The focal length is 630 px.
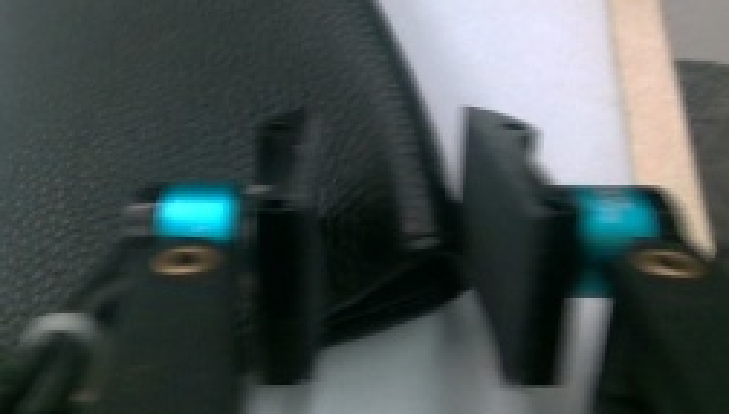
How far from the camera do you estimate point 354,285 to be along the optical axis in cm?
9.6

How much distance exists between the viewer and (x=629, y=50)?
0.139 metres

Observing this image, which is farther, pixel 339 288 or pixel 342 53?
pixel 342 53

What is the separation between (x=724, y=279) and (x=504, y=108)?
71mm

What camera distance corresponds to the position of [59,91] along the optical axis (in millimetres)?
142

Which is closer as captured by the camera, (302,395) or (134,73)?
(302,395)

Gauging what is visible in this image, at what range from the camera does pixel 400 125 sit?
10.6 cm

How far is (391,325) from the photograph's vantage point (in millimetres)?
100

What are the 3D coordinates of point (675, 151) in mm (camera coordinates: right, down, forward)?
(61, -11, 125)

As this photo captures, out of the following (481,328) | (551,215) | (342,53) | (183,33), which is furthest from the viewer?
(183,33)

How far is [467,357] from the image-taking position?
0.109 m

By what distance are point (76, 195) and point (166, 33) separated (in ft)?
0.157

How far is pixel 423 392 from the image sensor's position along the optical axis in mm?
110

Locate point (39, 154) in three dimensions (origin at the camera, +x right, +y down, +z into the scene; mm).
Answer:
(-70, -11, 130)

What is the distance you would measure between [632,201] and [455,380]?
0.045 meters

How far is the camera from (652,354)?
6.5 centimetres

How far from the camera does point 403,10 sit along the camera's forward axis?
15.6cm

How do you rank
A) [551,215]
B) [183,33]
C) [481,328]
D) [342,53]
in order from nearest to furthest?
[551,215] → [481,328] → [342,53] → [183,33]

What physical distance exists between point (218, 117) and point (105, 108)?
30 mm

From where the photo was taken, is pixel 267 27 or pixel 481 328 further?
pixel 267 27

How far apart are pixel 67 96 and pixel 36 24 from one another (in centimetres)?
3.5

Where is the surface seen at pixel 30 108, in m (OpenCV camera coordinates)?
(-0.078, -0.023, 0.140)

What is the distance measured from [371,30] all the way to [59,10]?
0.092 m
